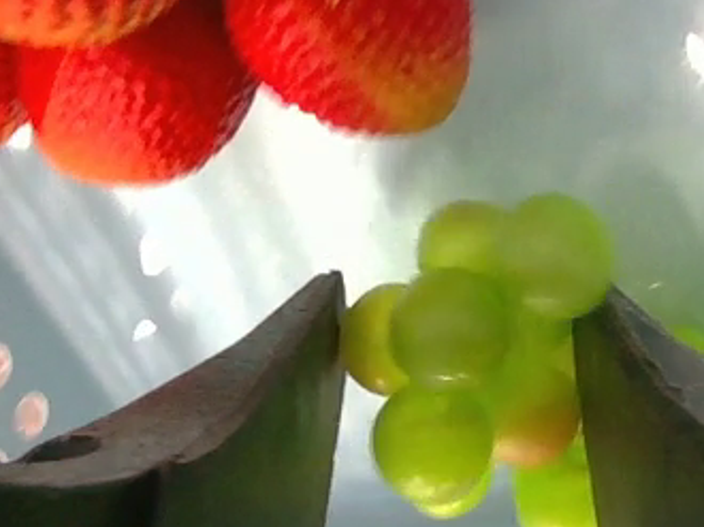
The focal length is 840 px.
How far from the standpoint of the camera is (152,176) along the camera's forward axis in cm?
13.6

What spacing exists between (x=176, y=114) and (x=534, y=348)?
0.07 meters

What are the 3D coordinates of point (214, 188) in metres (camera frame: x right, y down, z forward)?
(-0.027, -0.015, 0.174)

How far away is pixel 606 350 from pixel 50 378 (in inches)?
5.44

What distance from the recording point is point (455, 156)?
0.519 ft

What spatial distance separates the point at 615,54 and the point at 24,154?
0.12m

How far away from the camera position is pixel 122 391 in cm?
22.0

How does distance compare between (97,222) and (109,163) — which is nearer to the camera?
(109,163)

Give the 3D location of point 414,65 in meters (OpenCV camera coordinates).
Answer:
(0.009, -0.027, 0.113)

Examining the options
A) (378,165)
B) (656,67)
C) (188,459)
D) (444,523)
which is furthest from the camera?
(444,523)

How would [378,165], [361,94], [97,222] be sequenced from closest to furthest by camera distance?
[361,94] → [378,165] → [97,222]

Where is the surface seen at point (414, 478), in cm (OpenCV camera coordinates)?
(1.0, 3.2, 12.6)

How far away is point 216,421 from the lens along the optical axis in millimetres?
87

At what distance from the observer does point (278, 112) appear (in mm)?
160

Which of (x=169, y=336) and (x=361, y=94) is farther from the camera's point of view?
(x=169, y=336)

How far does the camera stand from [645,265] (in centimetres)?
16.5

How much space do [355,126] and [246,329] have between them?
0.281 ft

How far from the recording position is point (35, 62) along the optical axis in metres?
0.13

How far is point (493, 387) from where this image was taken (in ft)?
0.42

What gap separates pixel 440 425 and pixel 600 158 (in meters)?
0.06

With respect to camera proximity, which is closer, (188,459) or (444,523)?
(188,459)

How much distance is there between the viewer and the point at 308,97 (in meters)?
0.12

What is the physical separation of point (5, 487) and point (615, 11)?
121 mm
